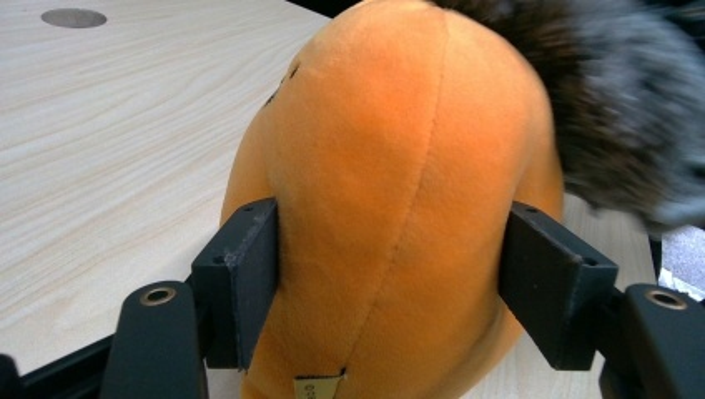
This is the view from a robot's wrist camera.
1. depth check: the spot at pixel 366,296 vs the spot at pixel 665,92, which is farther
spot at pixel 665,92
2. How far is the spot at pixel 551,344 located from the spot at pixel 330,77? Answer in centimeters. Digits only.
7
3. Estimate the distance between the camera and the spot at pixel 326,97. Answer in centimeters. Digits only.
8
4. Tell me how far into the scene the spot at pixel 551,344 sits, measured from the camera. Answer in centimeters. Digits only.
7
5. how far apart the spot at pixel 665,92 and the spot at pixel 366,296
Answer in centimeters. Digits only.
11
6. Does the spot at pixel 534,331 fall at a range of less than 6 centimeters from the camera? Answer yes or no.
No
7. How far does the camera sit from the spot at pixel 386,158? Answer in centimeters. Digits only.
7
